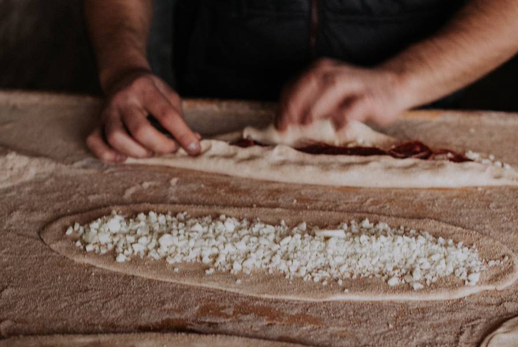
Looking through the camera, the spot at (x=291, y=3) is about 107.6 centimeters away.
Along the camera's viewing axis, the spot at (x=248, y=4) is 110.6 centimeters out.
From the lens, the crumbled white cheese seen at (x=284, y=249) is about 82.4 centimeters away.
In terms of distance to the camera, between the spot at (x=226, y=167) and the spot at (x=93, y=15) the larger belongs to the spot at (x=93, y=15).
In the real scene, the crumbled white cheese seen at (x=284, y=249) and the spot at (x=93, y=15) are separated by 48.5 centimeters, point to point.
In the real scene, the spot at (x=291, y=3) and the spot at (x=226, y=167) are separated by 24.9 centimeters, point to point.
